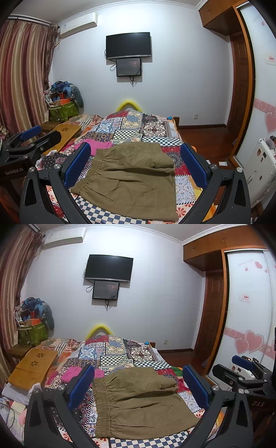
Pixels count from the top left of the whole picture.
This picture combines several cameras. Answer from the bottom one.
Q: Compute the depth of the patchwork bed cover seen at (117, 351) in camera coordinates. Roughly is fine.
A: around 82 centimetres
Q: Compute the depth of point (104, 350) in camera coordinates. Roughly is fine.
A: around 80 centimetres
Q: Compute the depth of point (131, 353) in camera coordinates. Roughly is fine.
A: around 79 centimetres
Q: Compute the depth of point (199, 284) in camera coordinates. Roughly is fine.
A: around 195 centimetres
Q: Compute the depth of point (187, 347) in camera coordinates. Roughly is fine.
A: around 238 centimetres
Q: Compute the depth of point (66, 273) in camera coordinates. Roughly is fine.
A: around 118 centimetres
